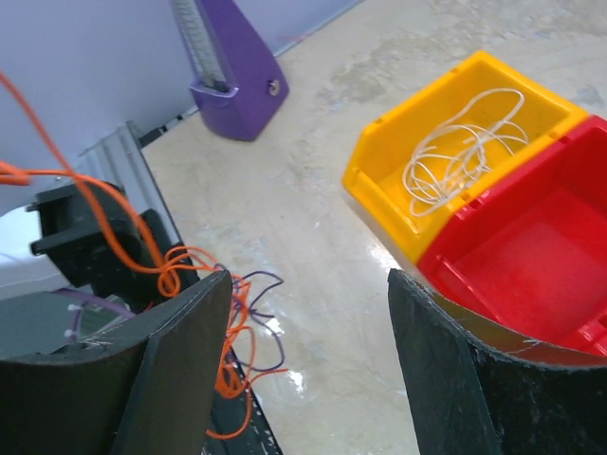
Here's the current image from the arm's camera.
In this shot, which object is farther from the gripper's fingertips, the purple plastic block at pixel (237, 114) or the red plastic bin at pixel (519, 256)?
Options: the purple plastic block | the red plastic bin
the purple plastic block
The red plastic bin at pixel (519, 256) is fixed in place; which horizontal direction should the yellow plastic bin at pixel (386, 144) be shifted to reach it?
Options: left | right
right
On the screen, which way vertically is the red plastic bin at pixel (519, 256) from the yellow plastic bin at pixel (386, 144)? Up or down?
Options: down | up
down
